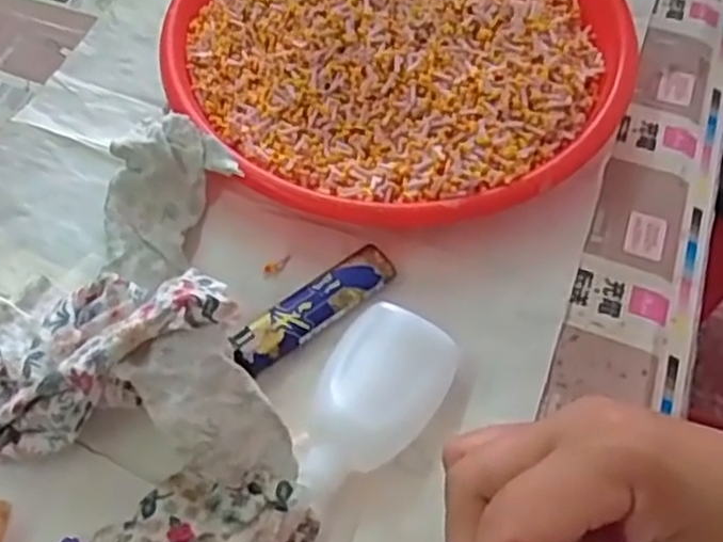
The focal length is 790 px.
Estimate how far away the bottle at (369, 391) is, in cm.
30.9
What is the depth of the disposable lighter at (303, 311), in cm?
34.3
